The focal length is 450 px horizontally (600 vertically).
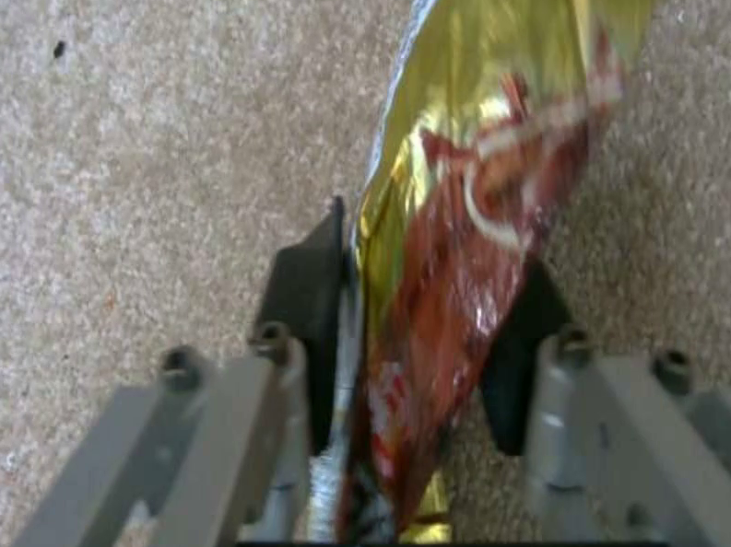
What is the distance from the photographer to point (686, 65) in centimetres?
12.7

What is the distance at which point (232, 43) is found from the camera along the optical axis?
152mm

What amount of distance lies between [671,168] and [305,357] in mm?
111

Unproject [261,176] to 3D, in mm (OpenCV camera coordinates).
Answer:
(-34, -24, 146)

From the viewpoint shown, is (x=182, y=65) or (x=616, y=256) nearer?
(x=616, y=256)

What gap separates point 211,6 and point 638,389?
15.3 cm

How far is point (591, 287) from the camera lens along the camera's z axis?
12.6cm

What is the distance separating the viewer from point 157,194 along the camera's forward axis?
152mm

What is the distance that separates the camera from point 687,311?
0.12 meters

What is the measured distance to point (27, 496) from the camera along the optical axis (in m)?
0.15

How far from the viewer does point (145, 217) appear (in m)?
0.15

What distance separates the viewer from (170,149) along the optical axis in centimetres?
15.3

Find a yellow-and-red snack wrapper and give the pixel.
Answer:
[513,110]

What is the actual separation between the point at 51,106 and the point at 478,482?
0.18 m

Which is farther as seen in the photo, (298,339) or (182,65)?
(182,65)

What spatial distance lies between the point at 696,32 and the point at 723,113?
0.77 inches

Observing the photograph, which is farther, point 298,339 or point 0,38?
point 0,38

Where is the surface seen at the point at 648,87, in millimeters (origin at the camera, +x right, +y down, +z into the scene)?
(82, -41, 128)
